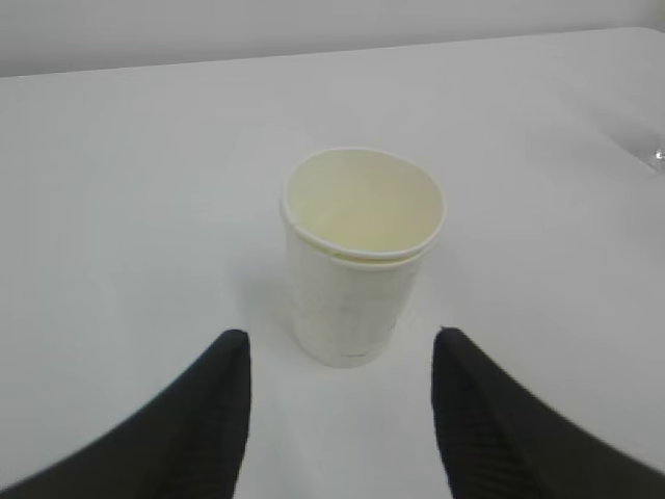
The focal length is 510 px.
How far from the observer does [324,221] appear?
254 millimetres

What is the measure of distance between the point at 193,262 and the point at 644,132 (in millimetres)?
429

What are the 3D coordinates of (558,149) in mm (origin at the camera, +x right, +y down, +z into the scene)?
(194, -72, 443)

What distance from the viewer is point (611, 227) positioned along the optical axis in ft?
1.198

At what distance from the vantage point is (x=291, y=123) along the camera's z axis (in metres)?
0.433

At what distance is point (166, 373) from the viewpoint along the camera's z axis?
0.800ft

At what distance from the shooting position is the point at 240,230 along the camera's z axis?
1.066 ft

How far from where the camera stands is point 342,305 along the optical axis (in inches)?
8.43

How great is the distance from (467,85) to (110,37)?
0.345 meters

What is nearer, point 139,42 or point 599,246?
point 599,246

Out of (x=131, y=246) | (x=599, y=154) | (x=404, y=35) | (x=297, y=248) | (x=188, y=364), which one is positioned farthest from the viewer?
(x=404, y=35)

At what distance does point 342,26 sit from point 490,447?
54.6 cm

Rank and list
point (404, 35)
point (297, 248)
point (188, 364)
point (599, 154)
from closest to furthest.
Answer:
point (297, 248), point (188, 364), point (599, 154), point (404, 35)

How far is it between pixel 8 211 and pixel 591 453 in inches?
13.50

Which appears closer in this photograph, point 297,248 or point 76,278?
point 297,248

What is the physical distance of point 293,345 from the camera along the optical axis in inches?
10.34

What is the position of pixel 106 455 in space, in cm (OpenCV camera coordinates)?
(-3.0, 3.0, 7.0)

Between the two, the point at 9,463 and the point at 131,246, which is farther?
the point at 131,246

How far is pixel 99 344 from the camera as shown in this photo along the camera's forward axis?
0.252 m

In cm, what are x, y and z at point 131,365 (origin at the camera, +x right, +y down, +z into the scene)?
(-9.6, 6.3, 24.5)

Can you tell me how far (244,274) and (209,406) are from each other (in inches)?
8.35

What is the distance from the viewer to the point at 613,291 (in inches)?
12.44

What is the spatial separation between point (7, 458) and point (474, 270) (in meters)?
0.255
